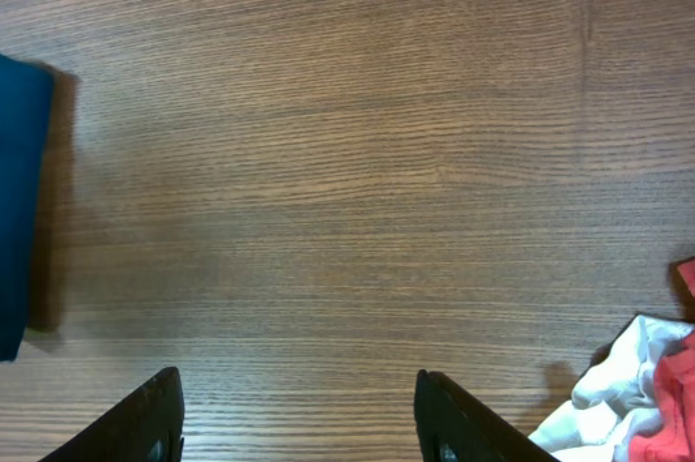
how far is the red cloth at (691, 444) in front of gripper along the direction its pointing
Round it.
0.08 m
What translation, sideways and vertical only, points the jaws at the red cloth? Round it.
right by 0.20 m, down by 0.12 m
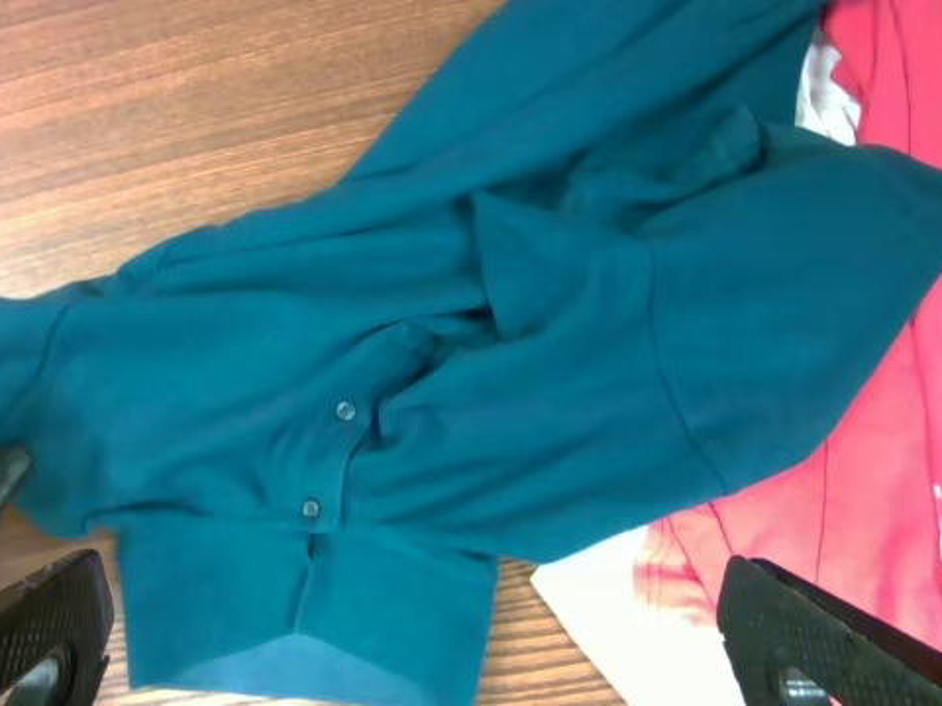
how far is the blue shirt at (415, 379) in front of gripper along the direction its pointing
Round it.
0.25 m
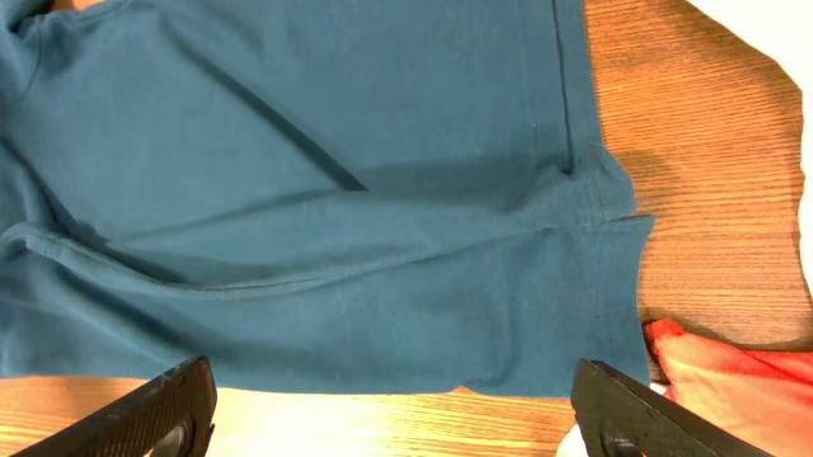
how far is the red cloth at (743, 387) in front of gripper along the direction its pointing
Round it.
0.08 m
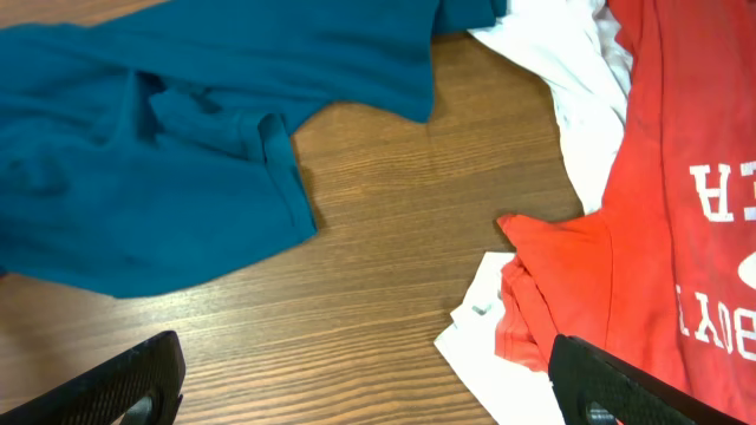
how far is the red cloth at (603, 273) in front of gripper along the direction its pointing
Round it.
0.21 m
